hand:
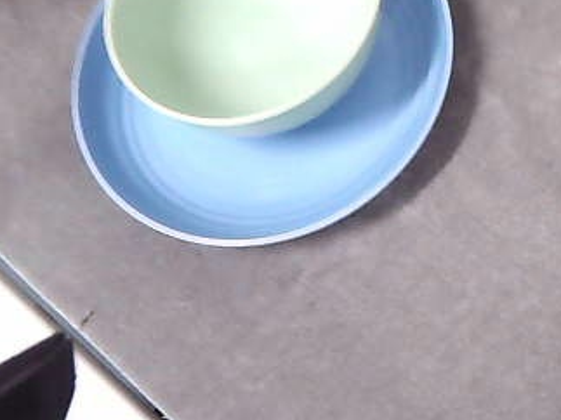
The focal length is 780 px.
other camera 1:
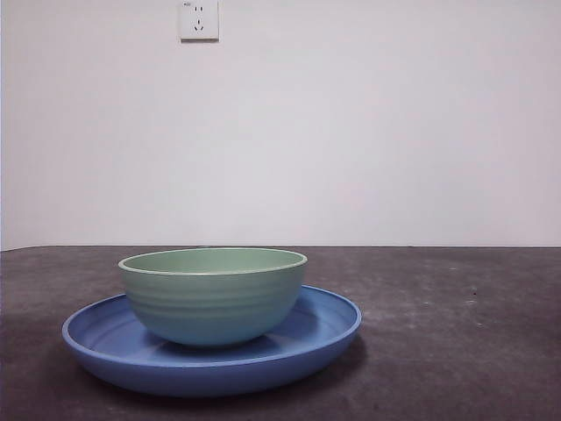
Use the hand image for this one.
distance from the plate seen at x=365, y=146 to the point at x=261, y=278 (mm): 82
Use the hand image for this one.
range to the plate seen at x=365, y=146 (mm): 382
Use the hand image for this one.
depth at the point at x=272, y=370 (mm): 368
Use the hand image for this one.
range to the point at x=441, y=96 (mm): 367
